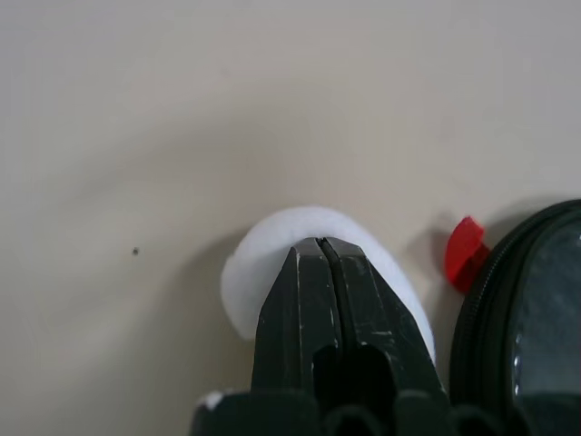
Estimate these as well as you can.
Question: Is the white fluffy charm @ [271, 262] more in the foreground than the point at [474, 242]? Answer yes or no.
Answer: yes

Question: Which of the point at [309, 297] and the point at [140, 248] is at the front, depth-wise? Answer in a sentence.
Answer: The nearer to the camera, of the point at [309, 297] and the point at [140, 248], is the point at [309, 297].

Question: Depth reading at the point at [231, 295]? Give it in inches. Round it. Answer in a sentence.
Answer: Seen from the camera, the point at [231, 295] lies at a depth of 4 in.

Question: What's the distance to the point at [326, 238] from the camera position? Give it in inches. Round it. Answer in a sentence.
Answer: The estimated depth of the point at [326, 238] from the camera is 4 in.

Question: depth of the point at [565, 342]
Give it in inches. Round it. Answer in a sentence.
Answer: The distance from the camera to the point at [565, 342] is 5 in.

